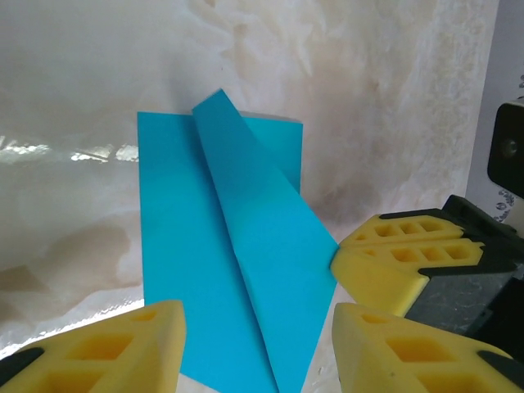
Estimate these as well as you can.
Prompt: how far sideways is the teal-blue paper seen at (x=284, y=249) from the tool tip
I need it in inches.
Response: right by 0.4

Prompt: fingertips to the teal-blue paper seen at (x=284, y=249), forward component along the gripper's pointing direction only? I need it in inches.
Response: 1.9

